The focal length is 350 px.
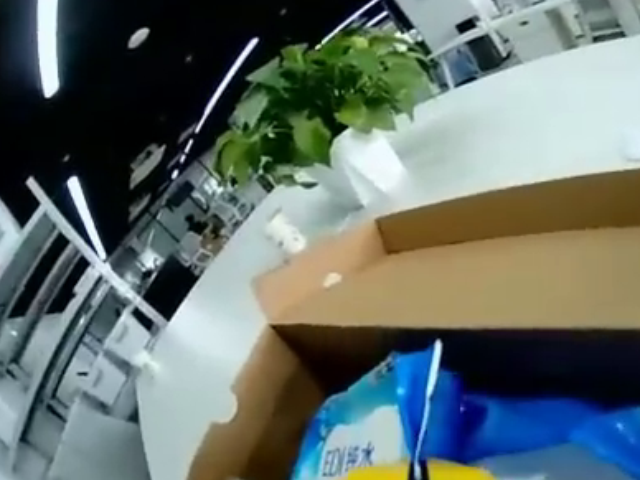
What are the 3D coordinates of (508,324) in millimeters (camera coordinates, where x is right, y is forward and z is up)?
(67, 109, -30)

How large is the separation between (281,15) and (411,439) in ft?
18.71

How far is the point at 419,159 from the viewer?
0.61 metres

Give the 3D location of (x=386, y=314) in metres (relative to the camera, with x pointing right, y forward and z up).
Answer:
(0.034, 0.174, -0.038)

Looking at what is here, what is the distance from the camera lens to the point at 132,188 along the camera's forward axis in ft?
19.32

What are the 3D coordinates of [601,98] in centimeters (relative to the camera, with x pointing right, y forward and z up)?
(37.3, 34.8, 22.9)

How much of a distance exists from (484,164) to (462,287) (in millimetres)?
315

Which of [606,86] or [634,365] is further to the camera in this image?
[606,86]

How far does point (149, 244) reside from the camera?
237.15 inches

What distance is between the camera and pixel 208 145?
629.7cm

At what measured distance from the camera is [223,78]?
5399 millimetres

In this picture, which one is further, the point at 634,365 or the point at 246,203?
the point at 246,203

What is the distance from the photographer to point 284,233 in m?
0.67

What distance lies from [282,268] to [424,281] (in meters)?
0.13

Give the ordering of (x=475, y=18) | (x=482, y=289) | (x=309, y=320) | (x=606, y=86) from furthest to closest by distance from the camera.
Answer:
(x=475, y=18) → (x=606, y=86) → (x=309, y=320) → (x=482, y=289)

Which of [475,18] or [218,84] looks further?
[218,84]

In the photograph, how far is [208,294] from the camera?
3.561 ft

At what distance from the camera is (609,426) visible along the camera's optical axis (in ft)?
0.23

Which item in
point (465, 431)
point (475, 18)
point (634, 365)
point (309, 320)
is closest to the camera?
point (634, 365)

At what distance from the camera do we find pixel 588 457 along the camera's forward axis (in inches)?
2.81

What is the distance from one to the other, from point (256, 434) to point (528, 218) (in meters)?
0.27

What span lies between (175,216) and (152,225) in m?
0.48

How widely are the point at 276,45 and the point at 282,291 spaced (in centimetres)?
623.7
